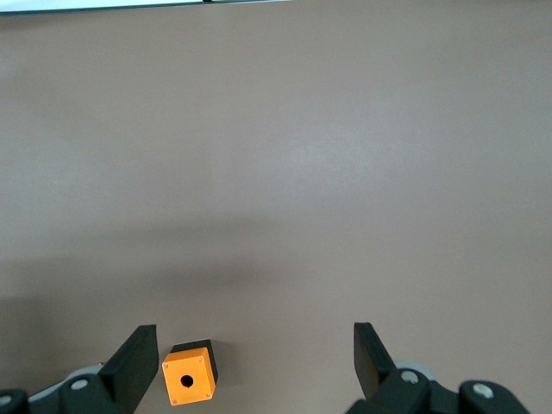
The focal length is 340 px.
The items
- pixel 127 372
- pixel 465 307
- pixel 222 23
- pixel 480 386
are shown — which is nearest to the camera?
pixel 480 386

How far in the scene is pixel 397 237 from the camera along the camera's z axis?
1.980ft

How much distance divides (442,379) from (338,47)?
64.0 cm

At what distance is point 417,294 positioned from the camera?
0.61 m

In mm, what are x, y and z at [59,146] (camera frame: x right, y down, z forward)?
(-392, -111, 592)

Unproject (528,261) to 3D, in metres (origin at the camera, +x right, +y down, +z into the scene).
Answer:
(0.459, 0.098, 0.606)

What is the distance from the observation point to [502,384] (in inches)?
24.60

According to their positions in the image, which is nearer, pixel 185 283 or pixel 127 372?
pixel 127 372

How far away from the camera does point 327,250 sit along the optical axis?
605mm

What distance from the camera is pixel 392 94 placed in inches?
22.98

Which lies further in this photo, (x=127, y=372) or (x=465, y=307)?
(x=465, y=307)

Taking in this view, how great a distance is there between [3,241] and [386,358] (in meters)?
0.73

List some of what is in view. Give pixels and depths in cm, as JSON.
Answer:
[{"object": "orange cube", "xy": [188, 381], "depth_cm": 56.3}]

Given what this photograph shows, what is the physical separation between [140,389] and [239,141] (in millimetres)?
497

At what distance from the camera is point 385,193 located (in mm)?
597

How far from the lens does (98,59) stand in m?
0.58

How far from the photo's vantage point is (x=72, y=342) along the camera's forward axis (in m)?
0.62

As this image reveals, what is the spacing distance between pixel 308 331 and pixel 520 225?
1.420ft
